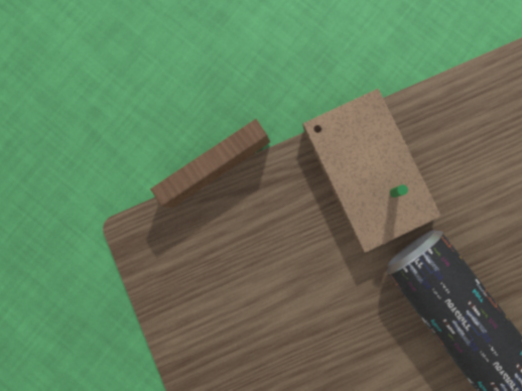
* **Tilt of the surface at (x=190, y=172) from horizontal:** 0 degrees
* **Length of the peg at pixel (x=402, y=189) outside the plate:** 4 cm
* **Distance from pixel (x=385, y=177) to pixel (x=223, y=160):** 13 cm
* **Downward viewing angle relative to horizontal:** 85 degrees
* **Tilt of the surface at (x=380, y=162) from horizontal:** 0 degrees
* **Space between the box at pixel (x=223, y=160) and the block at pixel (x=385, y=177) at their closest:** 3 cm
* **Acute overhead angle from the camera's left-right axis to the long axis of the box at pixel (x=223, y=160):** 34 degrees
